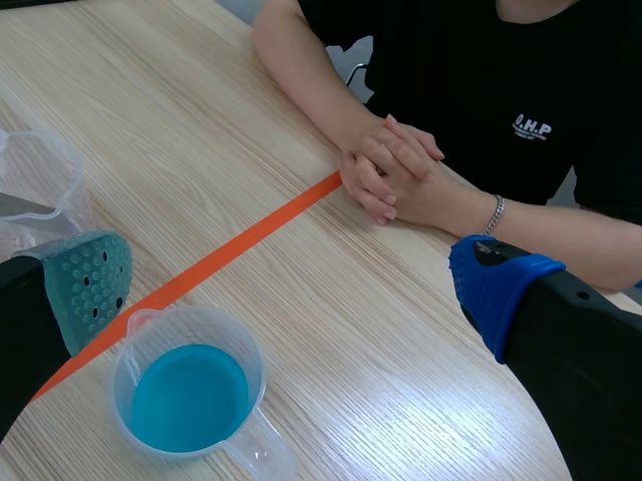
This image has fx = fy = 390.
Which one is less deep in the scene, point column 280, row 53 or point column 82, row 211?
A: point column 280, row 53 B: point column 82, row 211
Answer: B
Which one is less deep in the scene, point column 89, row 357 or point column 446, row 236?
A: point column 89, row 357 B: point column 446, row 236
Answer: A
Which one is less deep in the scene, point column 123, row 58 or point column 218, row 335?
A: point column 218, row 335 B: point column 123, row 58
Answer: A
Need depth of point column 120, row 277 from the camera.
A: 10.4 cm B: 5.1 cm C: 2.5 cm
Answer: A
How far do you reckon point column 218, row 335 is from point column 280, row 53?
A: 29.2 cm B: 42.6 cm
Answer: B
